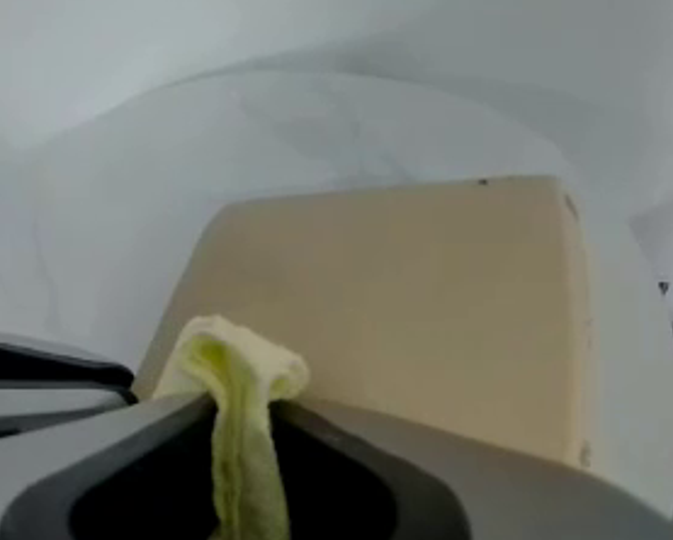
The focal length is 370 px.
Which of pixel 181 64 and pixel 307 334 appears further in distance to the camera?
pixel 181 64

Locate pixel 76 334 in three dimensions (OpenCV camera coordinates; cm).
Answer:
(-20.4, 5.9, 24.8)

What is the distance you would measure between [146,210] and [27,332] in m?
0.174

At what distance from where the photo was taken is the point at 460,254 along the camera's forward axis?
0.123 meters

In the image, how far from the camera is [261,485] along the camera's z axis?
9.6 centimetres

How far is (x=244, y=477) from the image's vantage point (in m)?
0.096

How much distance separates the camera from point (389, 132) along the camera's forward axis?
9.07 inches

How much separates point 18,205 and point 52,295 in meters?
0.384

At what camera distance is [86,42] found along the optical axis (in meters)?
0.408

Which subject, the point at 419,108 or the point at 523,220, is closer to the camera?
the point at 523,220

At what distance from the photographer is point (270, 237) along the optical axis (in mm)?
157

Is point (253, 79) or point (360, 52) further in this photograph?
point (360, 52)

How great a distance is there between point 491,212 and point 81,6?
584 millimetres

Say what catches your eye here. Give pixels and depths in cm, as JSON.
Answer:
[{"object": "book", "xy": [423, 300], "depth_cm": 12.0}, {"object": "cloth", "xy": [236, 419], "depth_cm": 9.7}]

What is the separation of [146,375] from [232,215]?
85mm

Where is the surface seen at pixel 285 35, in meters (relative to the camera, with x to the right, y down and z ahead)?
(-0.052, -0.288, 0.392)

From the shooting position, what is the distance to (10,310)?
31.5cm

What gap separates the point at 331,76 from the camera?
0.968ft
